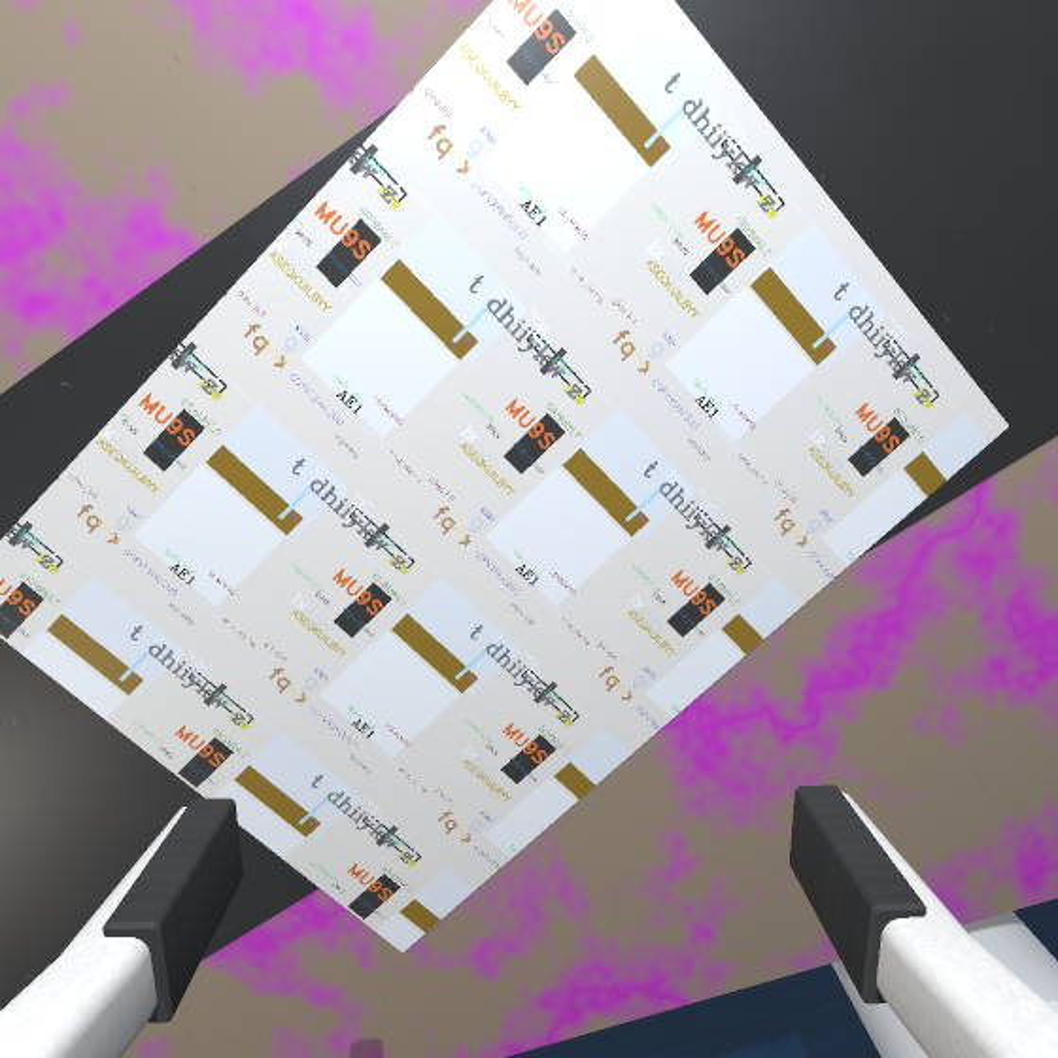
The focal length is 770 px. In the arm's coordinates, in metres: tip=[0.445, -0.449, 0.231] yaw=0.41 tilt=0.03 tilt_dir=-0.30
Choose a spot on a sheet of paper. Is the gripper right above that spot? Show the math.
Sheet of paper: pixel (490, 460)
Where the gripper would land: (503, 547)
Offset right in the picture ~ -0.004 m
Offset up in the picture ~ 0.031 m
Picture right, in the arm's axes = (cos(yaw), sin(yaw)) = (cos(0.41), sin(0.41)) = (0.917, 0.399)
Picture up, in the arm's axes = (-sin(yaw), cos(yaw)) = (-0.399, 0.917)
Move = offset right * picture right + offset up * picture up = -0.004 * (0.917, 0.399) + 0.031 * (-0.399, 0.917) = (-0.016, 0.027) m
Target = tip + move = (0.445, -0.449) + (-0.016, 0.027) = (0.429, -0.422) m
Distance to move = sqrt((-0.016)**2 + 0.027**2) = 0.031 m
Lined up (within 0.02 m)? 0.031 >= 0.02, so no
